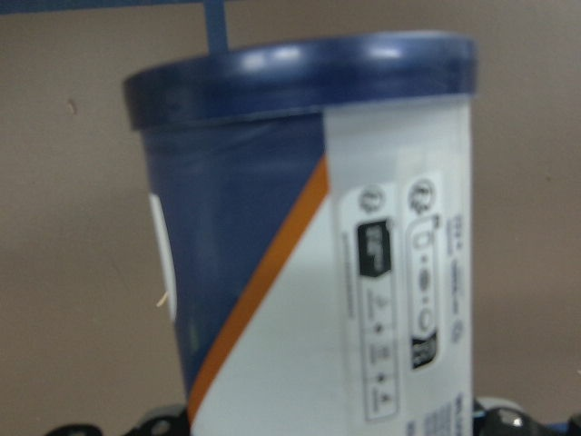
Q1. How far from the tips of my gripper is the can? Reply in plain English.
A1. The distance from the fingertips to the can is 10.6 centimetres.

